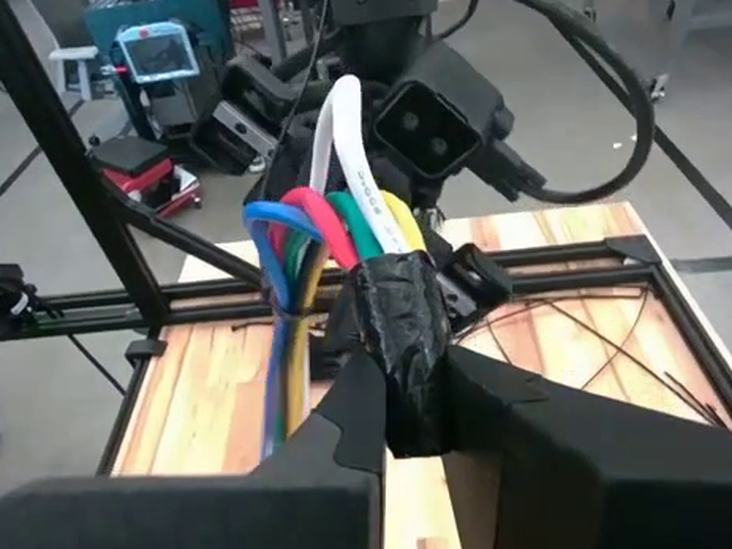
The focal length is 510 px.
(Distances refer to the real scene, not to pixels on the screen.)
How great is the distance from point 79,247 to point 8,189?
95.5 centimetres

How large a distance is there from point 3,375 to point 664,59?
337.0 centimetres

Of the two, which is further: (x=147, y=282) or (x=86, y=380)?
(x=86, y=380)

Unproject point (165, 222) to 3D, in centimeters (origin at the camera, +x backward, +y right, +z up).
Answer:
(-66.6, -26.5, 6.9)

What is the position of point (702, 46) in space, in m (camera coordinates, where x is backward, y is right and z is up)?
(-3.139, 2.034, 1.377)

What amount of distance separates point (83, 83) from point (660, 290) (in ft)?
9.572

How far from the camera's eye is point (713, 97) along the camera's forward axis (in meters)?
2.726

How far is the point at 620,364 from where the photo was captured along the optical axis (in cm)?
64.3

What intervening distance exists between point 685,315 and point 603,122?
7.720ft

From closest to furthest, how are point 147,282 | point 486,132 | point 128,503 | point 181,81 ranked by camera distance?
1. point 128,503
2. point 486,132
3. point 147,282
4. point 181,81

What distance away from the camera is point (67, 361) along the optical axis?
6.230 ft

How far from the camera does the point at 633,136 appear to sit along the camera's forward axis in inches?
101.04

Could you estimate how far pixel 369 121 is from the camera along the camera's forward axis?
25.4 centimetres

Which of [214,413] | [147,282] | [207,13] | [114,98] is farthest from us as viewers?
[114,98]

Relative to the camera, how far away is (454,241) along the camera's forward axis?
33.24 inches

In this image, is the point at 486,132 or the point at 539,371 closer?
the point at 486,132

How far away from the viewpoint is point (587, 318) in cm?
70.1

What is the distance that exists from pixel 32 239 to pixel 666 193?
2.979 meters

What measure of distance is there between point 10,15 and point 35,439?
1609mm

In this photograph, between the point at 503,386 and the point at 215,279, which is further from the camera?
the point at 215,279

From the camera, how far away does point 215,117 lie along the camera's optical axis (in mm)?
254

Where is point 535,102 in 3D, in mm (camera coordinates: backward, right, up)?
(-2967, 969, 989)

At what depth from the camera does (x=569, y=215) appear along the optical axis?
0.860 meters
